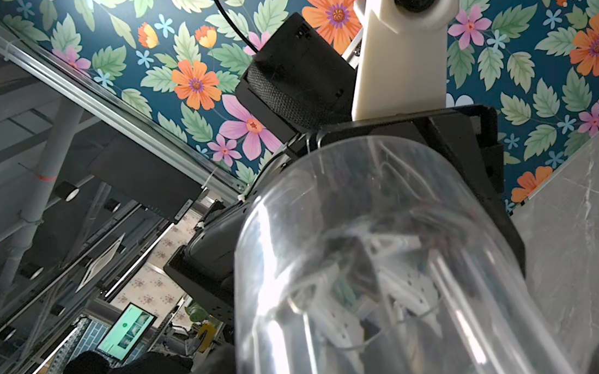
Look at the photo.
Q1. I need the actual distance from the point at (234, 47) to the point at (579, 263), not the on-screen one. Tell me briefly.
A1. The estimated distance from the point at (579, 263) to the point at (234, 47) is 64.0 cm.

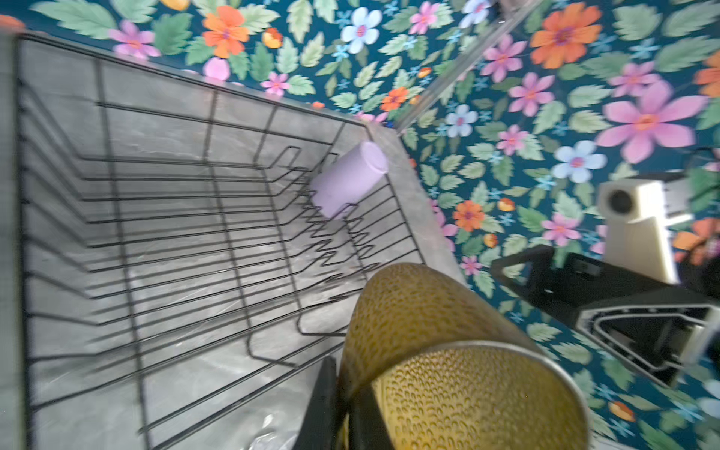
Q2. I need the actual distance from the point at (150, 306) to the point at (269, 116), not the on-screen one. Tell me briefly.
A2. The estimated distance from the point at (269, 116) to the point at (150, 306) is 38.4 cm.

